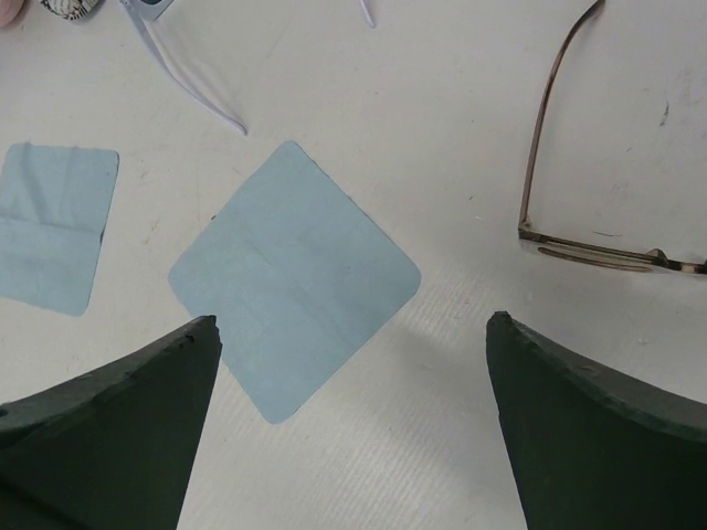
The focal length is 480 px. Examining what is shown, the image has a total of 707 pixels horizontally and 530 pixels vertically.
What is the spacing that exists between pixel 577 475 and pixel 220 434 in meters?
0.27

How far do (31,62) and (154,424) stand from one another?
475 millimetres

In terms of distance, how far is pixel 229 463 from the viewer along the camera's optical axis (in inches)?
12.01

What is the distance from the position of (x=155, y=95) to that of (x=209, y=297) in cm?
17.2

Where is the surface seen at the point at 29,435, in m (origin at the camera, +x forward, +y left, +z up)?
(0.062, 0.043, -0.023)

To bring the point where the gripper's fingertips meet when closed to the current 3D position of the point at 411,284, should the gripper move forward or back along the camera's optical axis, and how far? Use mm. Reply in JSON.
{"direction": "forward", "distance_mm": 130}

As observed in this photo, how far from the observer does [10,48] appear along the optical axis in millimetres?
449

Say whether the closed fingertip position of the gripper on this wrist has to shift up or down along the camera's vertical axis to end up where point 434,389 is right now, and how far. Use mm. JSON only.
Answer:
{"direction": "down", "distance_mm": 50}

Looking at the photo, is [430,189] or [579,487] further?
[430,189]

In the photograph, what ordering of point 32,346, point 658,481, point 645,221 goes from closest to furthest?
point 658,481 < point 645,221 < point 32,346

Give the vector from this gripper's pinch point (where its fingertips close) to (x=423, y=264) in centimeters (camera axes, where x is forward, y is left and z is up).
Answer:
(12.9, -4.2, 1.9)

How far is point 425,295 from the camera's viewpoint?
275mm

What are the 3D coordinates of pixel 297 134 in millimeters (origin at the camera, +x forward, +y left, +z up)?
(323, 38, 88)

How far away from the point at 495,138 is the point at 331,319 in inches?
5.67

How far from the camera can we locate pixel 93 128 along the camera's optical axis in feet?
1.29

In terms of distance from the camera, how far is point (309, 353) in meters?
0.30

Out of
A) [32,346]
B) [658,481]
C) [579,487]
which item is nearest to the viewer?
[658,481]

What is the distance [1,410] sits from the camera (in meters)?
0.08

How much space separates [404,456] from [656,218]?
0.601 feet

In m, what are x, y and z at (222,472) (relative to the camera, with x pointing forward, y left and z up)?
(0.306, 0.085, -0.134)

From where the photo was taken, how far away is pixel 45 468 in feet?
0.21

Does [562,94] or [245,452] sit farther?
[245,452]

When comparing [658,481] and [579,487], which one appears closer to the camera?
[658,481]

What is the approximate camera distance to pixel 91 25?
0.41 metres

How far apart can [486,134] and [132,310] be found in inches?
10.84

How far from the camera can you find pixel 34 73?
432 millimetres

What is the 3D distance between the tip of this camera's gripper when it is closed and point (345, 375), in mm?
145
